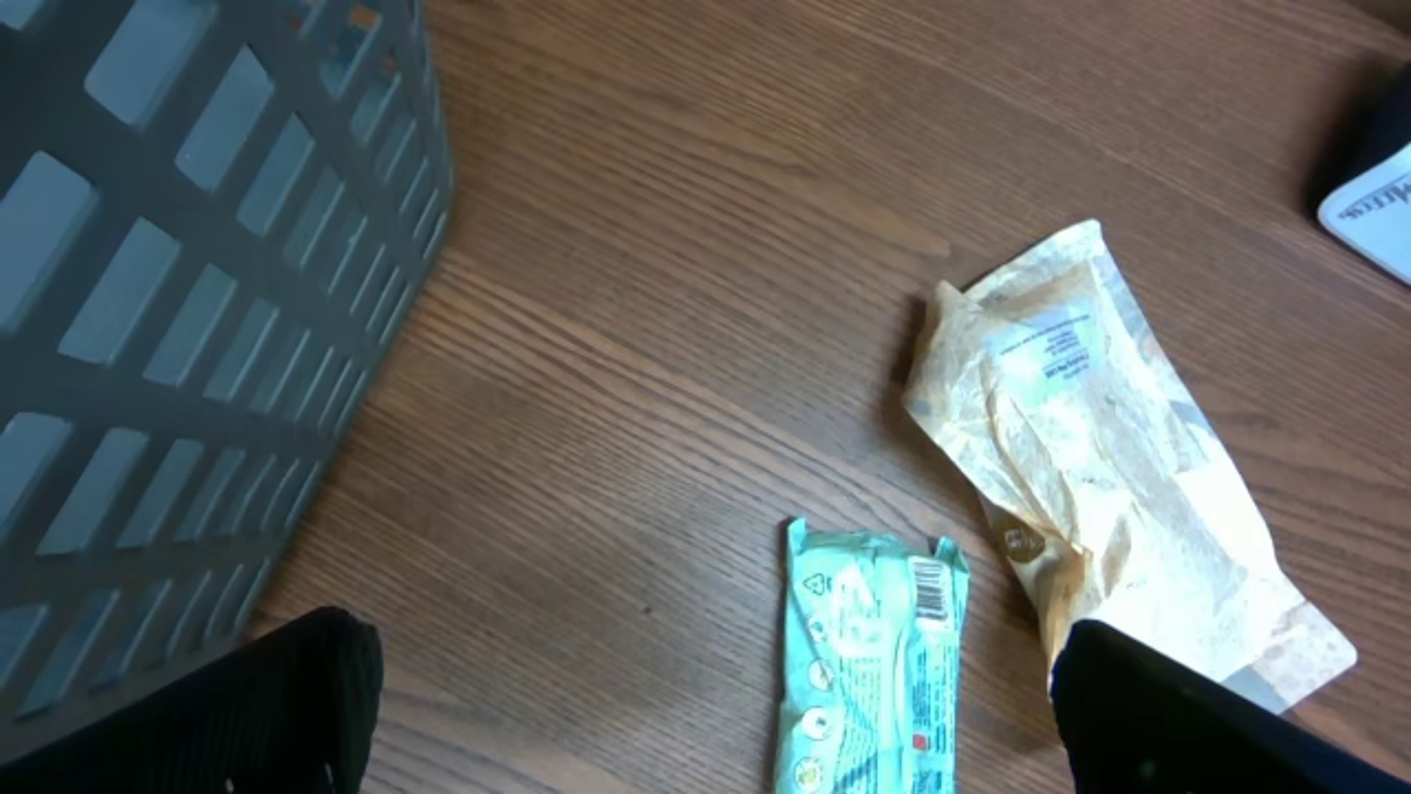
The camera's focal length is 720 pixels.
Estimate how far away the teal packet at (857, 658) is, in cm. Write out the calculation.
Physical span ≈ 7.0 cm
Edges: (786, 655), (958, 664)
Span in pixels = √((958 - 786)² + (664 - 655)²) = 172 px
Depth = focal length · physical span / span in pixels = 720 · 7.0 / 172 = 29.3 cm
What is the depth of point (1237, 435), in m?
0.352
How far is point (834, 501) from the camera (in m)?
0.324
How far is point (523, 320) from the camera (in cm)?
32.3
